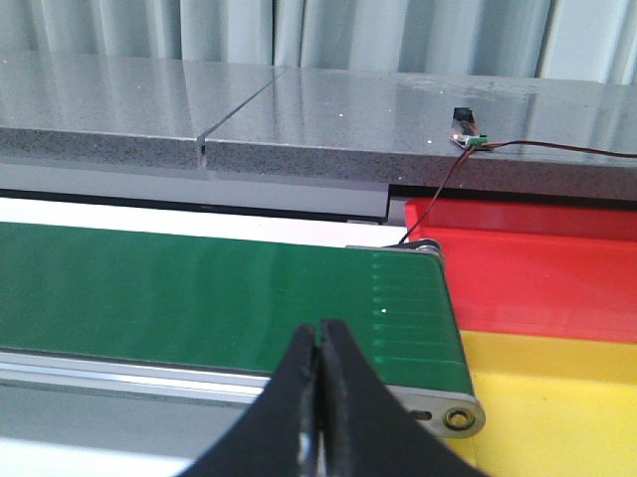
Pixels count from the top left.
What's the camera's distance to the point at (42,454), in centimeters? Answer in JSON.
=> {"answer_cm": 29.8}
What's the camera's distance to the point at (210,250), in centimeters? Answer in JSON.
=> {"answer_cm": 38.3}
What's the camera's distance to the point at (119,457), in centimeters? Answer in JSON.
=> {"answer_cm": 29.8}
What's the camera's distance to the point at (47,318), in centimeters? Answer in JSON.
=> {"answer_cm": 30.4}
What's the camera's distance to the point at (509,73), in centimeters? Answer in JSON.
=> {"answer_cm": 120.7}
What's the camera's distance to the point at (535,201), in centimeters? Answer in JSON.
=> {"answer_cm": 57.3}
